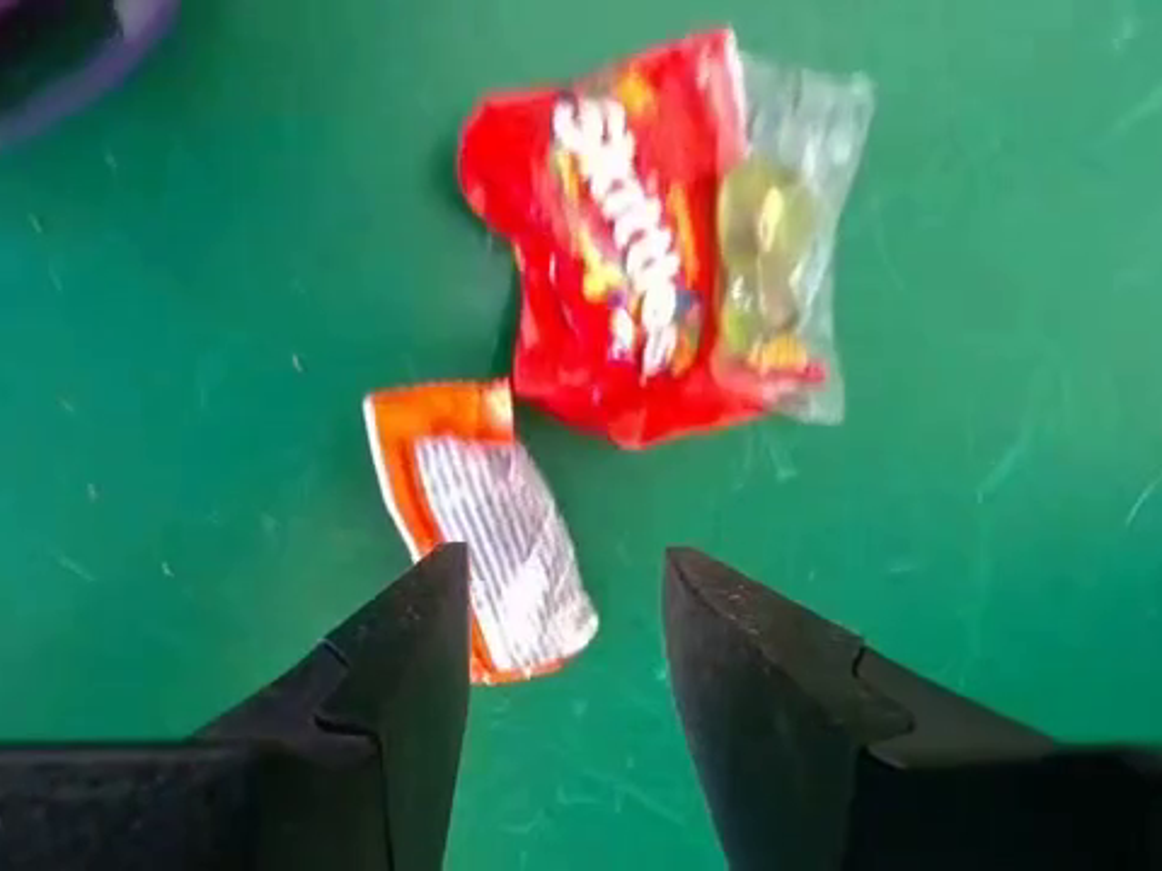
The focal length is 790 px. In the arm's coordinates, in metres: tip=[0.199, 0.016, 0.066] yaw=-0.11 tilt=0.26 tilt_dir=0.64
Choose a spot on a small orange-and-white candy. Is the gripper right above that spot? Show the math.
Small orange-and-white candy: at (480, 523)
Going straight down, the gripper lands at: (500, 491)
Gap right in the picture ≈ -0.004 m
Gap up in the picture ≈ -0.007 m
Picture right, in the arm's axes = (cos(yaw), sin(yaw)) = (cos(-0.11), sin(-0.11)) = (0.994, -0.110)
Picture up, in the arm's axes = (-sin(yaw), cos(yaw)) = (0.110, 0.994)
Move = gap right × picture right + gap up × picture up = -0.004 × (0.994, -0.110) + (-0.007) × (0.110, 0.994) = (-0.005, -0.007) m
Goal = tip + move = (0.199, 0.016) + (-0.005, -0.007) = (0.194, 0.009) m
Length of the move = √((-0.005)² + (-0.007)²) = 0.009 m
Lined up (within 0.02 m)? 0.009 < 0.02, so yes
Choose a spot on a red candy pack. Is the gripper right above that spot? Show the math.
Red candy pack: at (649, 231)
Going straight down, the gripper lands at: (500, 491)
Gap right in the picture ≈ 0.031 m
Gap up in the picture ≈ 0.053 m
Picture right, in the arm's axes = (cos(yaw), sin(yaw)) = (cos(-0.11), sin(-0.11)) = (0.994, -0.110)
Picture up, in the arm's axes = (-sin(yaw), cos(yaw)) = (0.110, 0.994)
Move = gap right × picture right + gap up × picture up = 0.031 × (0.994, -0.110) + 0.053 × (0.110, 0.994) = (0.037, 0.049) m
Goal = tip + move = (0.199, 0.016) + (0.037, 0.049) = (0.236, 0.065) m
Length of the move = √(0.037² + 0.049²) = 0.061 m
Lined up (within 0.02 m)? 0.061 ≥ 0.02, so no
